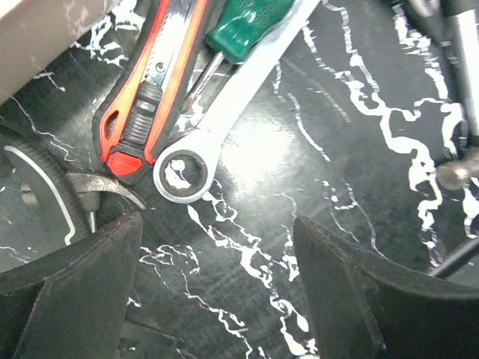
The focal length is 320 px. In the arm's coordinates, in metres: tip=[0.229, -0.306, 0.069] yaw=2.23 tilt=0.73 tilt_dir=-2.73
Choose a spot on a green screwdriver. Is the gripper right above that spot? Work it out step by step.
Green screwdriver: pixel (249, 16)
Spot straight below the gripper: (199, 198)
Gap right in the image: about 0.025 m
Gap up in the image: about 0.099 m
Image right, in the arm's axes = (cos(yaw), sin(yaw)) = (cos(2.23), sin(2.23)) = (-0.612, 0.790)
Image up, in the arm's axes = (-sin(yaw), cos(yaw)) = (-0.790, -0.612)
Move = gap right * image right + gap up * image up = 0.025 * (-0.612, 0.790) + 0.099 * (-0.790, -0.612) = (-0.094, -0.041) m
Goal = tip + move = (0.229, -0.306) + (-0.094, -0.041) = (0.135, -0.347) m
Length of the move = sqrt((-0.094)^2 + (-0.041)^2) = 0.103 m
Lined up (within 0.02 m)? 0.103 >= 0.02, so no
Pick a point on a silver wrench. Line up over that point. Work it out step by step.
Silver wrench: pixel (199, 146)
Spot straight below the gripper: (199, 198)
Gap right in the image: about 0.001 m
Gap up in the image: about 0.031 m
Image right, in the arm's axes = (cos(yaw), sin(yaw)) = (cos(2.23), sin(2.23)) = (-0.612, 0.790)
Image up, in the arm's axes = (-sin(yaw), cos(yaw)) = (-0.790, -0.612)
Move = gap right * image right + gap up * image up = 0.001 * (-0.612, 0.790) + 0.031 * (-0.790, -0.612) = (-0.025, -0.018) m
Goal = tip + move = (0.229, -0.306) + (-0.025, -0.018) = (0.204, -0.324) m
Length of the move = sqrt((-0.025)^2 + (-0.018)^2) = 0.031 m
Lined up to begin with (within 0.02 m)? 0.031 >= 0.02, so no
